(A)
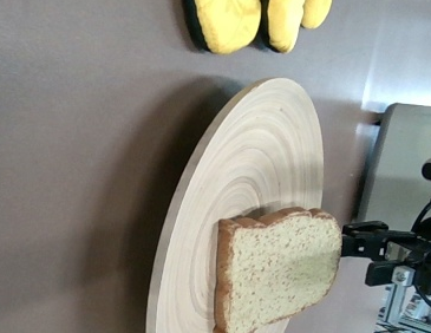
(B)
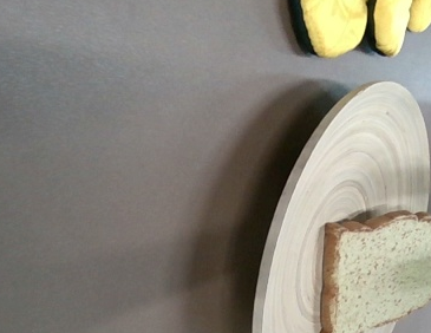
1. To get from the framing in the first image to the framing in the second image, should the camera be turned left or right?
left
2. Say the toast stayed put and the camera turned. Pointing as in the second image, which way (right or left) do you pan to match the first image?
right
